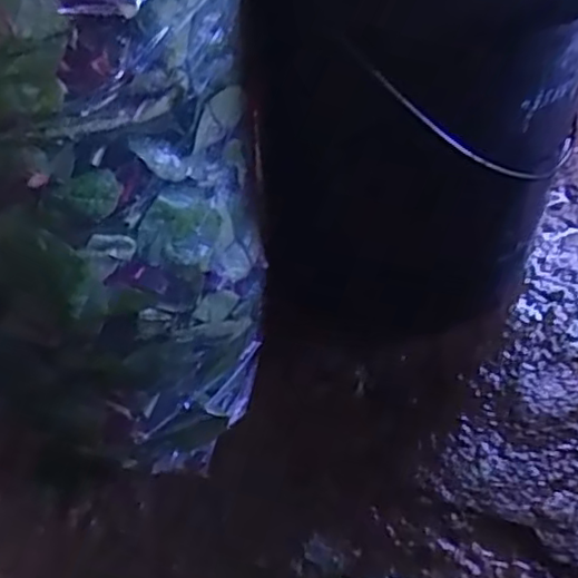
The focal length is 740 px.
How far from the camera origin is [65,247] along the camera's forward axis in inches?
17.81

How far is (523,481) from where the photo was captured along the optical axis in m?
0.57

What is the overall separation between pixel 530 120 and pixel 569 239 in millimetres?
276

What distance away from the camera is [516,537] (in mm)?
543

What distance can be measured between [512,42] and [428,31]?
0.06 meters

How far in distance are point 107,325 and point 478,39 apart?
31.2 cm

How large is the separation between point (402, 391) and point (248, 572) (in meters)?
0.21

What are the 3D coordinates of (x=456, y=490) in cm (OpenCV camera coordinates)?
(12.6, 15.3, 57.0)

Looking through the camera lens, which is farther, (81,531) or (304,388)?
(304,388)

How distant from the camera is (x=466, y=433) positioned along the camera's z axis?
1.995ft

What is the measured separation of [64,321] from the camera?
0.50m

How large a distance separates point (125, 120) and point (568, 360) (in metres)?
0.45

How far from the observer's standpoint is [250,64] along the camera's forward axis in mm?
582

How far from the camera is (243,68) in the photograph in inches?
23.22

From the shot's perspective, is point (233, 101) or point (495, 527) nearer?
point (233, 101)

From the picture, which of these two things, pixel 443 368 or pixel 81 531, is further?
pixel 443 368

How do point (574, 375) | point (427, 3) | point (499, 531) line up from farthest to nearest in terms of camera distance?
1. point (574, 375)
2. point (499, 531)
3. point (427, 3)

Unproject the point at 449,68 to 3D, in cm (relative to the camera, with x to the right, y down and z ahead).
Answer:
(11.0, -15.2, 50.6)

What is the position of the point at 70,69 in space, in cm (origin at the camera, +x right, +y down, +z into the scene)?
(-12.5, -12.6, 41.2)

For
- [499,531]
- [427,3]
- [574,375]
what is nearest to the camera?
[427,3]

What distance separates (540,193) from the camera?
58.7 centimetres

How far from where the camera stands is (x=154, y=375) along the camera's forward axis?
54.5cm

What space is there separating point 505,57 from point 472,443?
298mm
